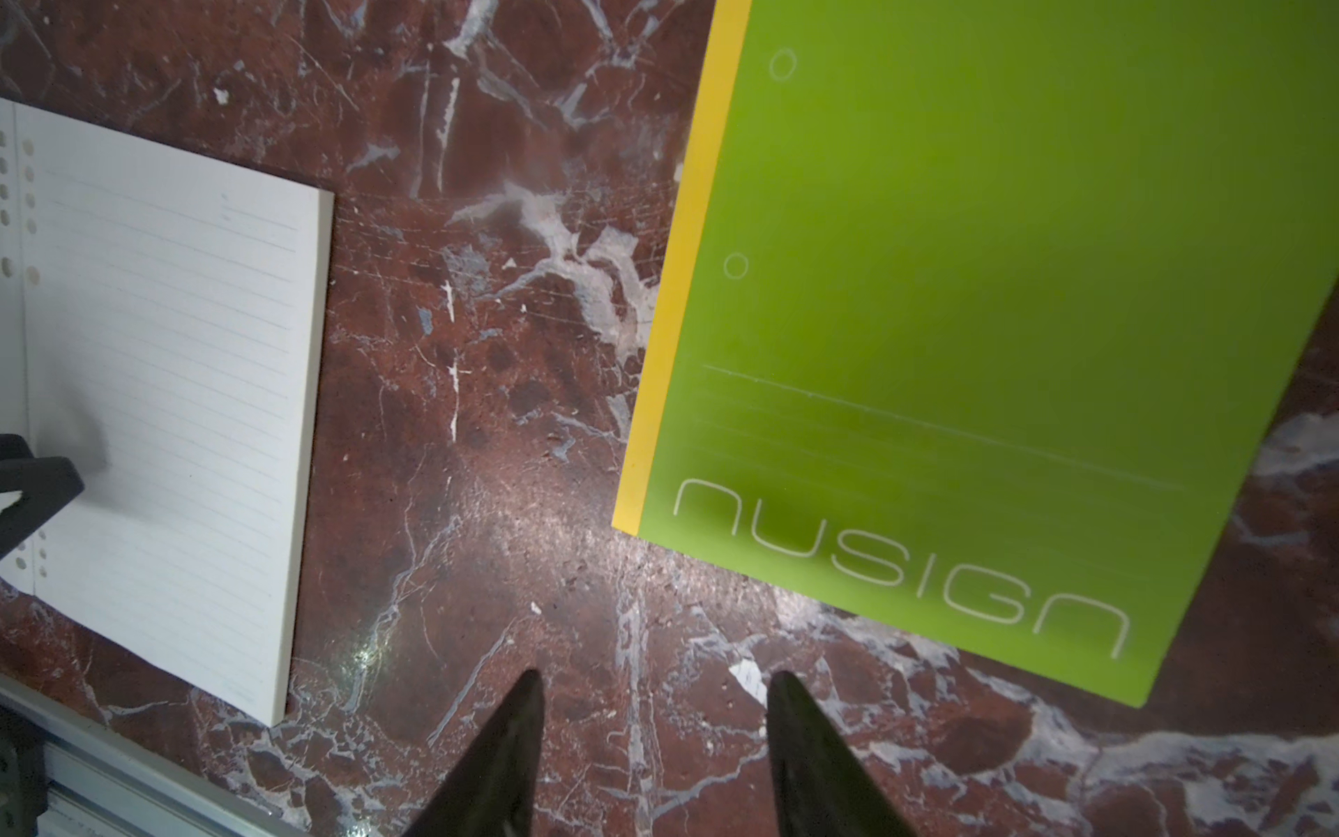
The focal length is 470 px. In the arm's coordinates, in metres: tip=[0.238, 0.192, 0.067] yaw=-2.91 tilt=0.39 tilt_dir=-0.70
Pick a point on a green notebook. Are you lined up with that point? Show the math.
Green notebook: at (1001, 266)
Going straight down, the gripper lands at: (698, 568)
Gap right in the picture ≈ 0.074 m
Gap up in the picture ≈ 0.083 m
Picture right, in the arm's axes = (cos(yaw), sin(yaw)) = (cos(-2.91), sin(-2.91)) = (-0.973, -0.230)
Picture up, in the arm's axes = (-sin(yaw), cos(yaw)) = (0.230, -0.973)
Move = gap right × picture right + gap up × picture up = 0.074 × (-0.973, -0.230) + 0.083 × (0.230, -0.973) = (-0.053, -0.098) m
New position = tip + move = (0.238, 0.192) + (-0.053, -0.098) = (0.185, 0.094) m
Distance to move = √((-0.053)² + (-0.098)²) = 0.111 m
Lined up (within 0.02 m)? 0.111 ≥ 0.02, so no
